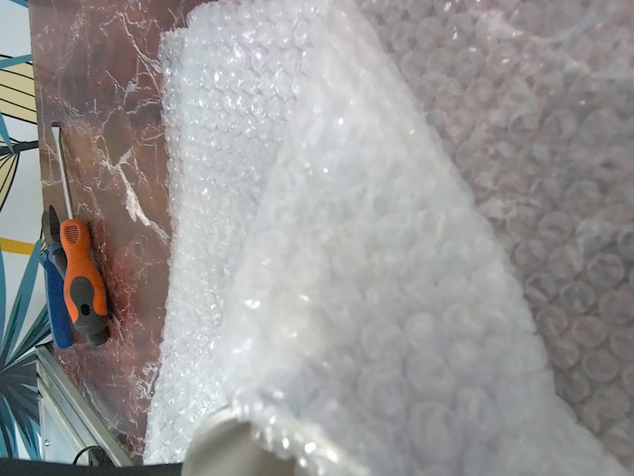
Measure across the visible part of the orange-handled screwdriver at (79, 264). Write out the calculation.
Actual size ≈ 21.2 cm
Endpoints: (53, 122), (94, 345)
Size in pixels = √((94 - 53)² + (345 - 122)²) = 227 px
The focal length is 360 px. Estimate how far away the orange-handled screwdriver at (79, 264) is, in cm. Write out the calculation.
Distance from the camera = focal length · actual size / size in pixels = 360 · 21.2 / 227 = 33.6 cm
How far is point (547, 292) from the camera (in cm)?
11.8
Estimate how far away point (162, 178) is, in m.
0.255
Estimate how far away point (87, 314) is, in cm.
32.8
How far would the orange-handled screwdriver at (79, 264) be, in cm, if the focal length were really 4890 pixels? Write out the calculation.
Distance from the camera = focal length · actual size / size in pixels = 4890 · 21.2 / 227 = 456.7 cm
